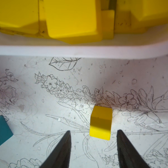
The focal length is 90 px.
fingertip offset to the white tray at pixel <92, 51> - 0 cm to the left, 8 cm up, 1 cm back
